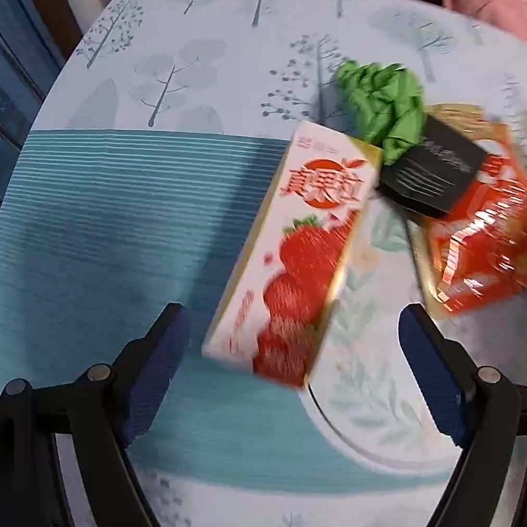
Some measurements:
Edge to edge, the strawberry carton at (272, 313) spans 4.7 centimeters.
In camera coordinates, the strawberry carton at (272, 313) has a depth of 13.7 centimeters.
